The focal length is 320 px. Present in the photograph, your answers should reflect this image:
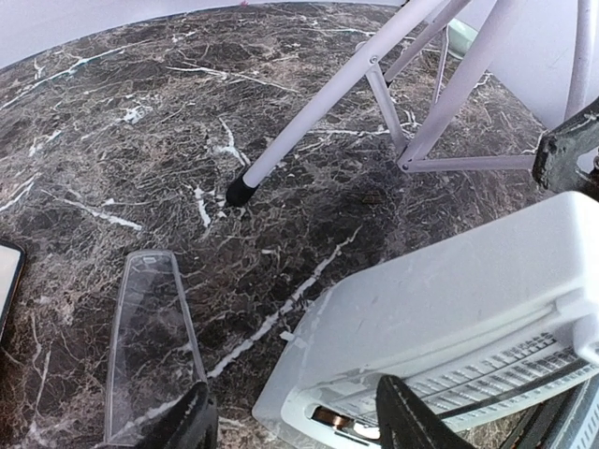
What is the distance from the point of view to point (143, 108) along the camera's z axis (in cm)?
30.3

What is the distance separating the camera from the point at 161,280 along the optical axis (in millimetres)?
220

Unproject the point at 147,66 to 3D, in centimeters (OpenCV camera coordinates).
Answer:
(-18.1, -19.9, 34.2)

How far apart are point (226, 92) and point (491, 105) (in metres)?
0.458

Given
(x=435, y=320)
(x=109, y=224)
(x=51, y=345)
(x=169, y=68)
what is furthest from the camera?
(x=169, y=68)

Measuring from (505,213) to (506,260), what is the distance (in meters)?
0.343

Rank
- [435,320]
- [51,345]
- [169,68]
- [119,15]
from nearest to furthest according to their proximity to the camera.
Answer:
[435,320] < [51,345] < [169,68] < [119,15]

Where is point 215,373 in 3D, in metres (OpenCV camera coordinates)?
(-0.051, 0.099, 0.195)

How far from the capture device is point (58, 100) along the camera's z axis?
291 mm

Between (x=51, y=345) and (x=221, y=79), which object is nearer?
(x=51, y=345)

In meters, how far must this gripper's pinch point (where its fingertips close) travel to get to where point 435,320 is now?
0.049

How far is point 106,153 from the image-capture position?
0.266 metres

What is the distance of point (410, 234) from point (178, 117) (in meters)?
0.257

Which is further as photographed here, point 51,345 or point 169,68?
point 169,68

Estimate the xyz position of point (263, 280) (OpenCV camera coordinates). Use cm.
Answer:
(-2.1, 4.0, 23.6)

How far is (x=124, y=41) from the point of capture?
367 millimetres

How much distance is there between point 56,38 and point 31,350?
46.8 centimetres

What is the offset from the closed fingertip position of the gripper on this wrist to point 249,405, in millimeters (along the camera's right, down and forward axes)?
(-30, 65, 96)

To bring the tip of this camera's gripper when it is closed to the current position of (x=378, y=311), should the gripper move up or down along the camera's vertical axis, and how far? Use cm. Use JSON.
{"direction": "up", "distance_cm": 2.3}

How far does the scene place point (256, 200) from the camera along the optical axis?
271 millimetres

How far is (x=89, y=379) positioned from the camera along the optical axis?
172 mm

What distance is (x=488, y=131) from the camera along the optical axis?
0.419 m

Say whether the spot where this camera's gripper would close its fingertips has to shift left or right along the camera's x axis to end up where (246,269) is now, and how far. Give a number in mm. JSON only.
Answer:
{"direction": "left", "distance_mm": 36}

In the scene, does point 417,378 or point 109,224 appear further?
point 109,224

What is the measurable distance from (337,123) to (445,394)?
0.313 metres

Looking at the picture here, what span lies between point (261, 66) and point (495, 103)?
0.431 metres

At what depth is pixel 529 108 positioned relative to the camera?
558 millimetres
